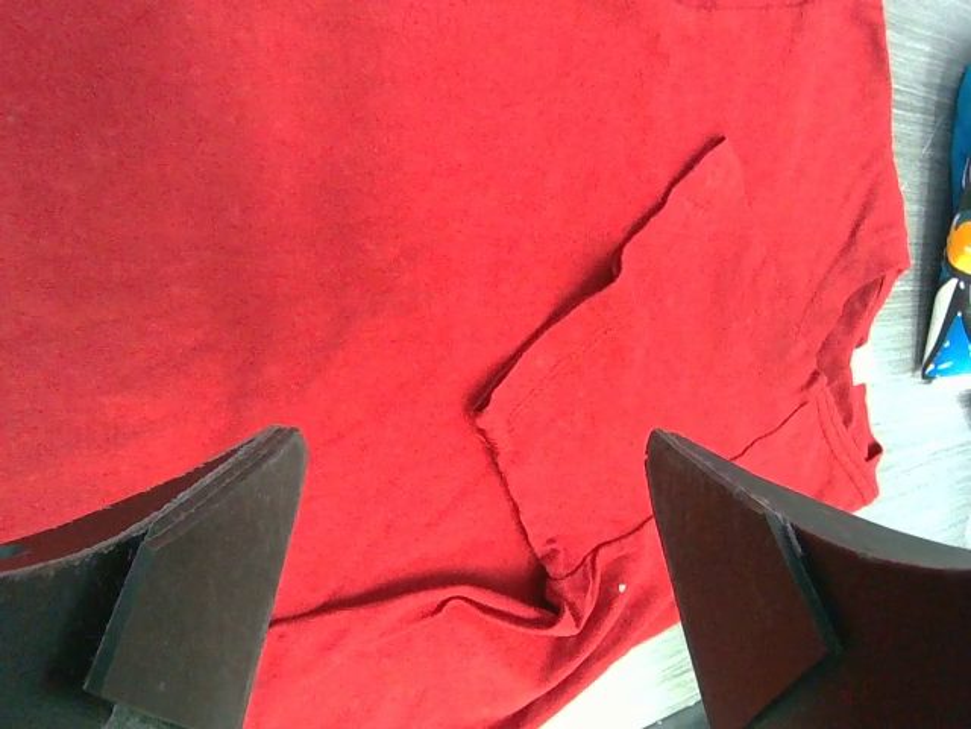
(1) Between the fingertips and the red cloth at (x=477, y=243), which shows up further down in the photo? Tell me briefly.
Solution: The fingertips are further down in the photo.
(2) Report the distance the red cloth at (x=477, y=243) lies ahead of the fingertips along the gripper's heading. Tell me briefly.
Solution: It's 107 millimetres.
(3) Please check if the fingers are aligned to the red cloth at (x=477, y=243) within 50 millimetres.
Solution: yes
